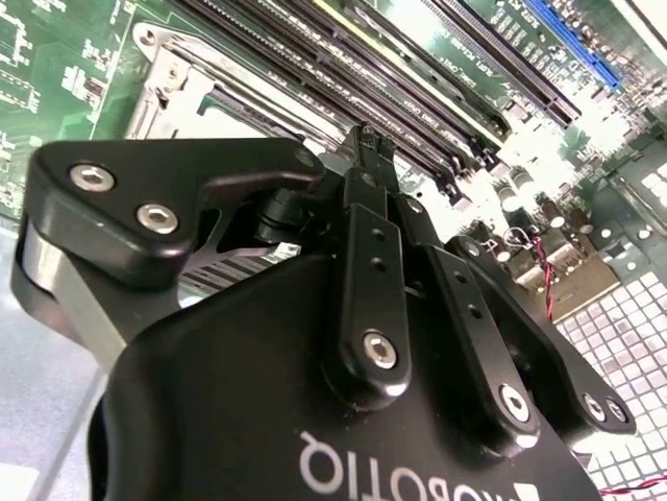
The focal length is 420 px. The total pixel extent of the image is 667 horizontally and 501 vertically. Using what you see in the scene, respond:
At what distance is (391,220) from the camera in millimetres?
127

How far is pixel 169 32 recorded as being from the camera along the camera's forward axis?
0.143 meters

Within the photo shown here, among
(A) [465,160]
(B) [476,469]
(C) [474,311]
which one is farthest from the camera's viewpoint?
(A) [465,160]

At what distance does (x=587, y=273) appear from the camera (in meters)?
0.194

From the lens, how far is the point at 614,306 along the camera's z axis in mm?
178

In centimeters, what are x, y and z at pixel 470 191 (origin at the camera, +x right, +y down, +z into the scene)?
(5.7, -2.4, 16.9)

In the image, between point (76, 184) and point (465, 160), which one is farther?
point (465, 160)

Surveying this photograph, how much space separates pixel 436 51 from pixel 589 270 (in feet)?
0.412

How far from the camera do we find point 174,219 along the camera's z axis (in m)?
0.077

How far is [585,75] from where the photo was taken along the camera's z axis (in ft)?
0.510

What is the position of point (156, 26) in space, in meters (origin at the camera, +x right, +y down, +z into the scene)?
(-0.060, -0.077, 0.142)

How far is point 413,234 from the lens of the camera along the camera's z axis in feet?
0.393

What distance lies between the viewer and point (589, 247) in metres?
0.197

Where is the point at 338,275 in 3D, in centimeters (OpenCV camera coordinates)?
(0.1, 0.5, 8.8)

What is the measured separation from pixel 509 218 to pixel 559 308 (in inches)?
1.95

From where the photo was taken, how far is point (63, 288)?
7.6 centimetres

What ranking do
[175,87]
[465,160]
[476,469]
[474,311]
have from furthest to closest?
[465,160] > [175,87] > [474,311] > [476,469]

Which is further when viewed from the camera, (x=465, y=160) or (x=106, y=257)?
(x=465, y=160)

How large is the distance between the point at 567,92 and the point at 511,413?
0.139m

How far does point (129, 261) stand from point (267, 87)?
0.349ft

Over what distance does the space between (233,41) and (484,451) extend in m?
0.144

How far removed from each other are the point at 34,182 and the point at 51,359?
0.137 m

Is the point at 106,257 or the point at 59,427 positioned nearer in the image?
the point at 106,257
